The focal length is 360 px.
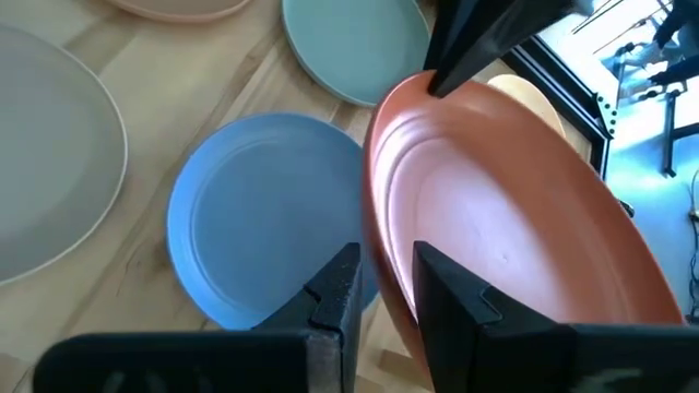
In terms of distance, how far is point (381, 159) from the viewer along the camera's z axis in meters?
0.162

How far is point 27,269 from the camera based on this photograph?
22.7cm

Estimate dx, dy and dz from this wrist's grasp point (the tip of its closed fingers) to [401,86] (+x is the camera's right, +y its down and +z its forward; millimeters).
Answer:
(11, -71, 59)

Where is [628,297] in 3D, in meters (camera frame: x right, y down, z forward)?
(0.149, 0.054, 0.191)

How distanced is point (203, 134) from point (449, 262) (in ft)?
0.920

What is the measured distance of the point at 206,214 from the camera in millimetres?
291

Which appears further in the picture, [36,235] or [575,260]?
[36,235]

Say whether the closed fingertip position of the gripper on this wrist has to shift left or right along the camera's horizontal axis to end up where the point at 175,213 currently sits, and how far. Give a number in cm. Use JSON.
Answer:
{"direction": "left", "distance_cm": 14.5}

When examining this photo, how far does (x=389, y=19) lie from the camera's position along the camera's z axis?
43.8 cm

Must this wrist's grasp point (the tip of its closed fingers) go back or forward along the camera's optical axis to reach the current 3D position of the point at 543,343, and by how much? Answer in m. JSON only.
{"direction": "back", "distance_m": 0.064}

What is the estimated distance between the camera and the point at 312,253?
12.96 inches

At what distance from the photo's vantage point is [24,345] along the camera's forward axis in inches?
9.12

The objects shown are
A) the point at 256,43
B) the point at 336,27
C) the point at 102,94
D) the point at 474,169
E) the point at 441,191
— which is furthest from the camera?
the point at 336,27

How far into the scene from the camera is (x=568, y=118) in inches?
22.68

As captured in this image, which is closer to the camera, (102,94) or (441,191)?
(441,191)

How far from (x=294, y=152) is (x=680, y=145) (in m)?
3.708

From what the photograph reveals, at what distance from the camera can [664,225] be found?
2.422 metres

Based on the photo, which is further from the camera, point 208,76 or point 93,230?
point 208,76

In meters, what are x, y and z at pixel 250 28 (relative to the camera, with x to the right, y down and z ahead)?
(-0.105, -0.168, 0.349)

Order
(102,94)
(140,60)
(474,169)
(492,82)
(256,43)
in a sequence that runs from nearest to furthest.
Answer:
1. (474,169)
2. (102,94)
3. (140,60)
4. (256,43)
5. (492,82)

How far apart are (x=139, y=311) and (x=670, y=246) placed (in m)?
3.148

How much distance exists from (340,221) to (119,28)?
25.2 centimetres

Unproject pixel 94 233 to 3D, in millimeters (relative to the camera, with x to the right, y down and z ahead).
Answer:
(-194, 26, 260)

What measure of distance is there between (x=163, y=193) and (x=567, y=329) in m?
0.305

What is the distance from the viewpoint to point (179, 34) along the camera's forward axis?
0.316 metres

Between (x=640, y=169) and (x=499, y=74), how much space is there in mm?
2618

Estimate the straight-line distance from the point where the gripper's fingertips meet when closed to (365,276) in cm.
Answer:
22.7
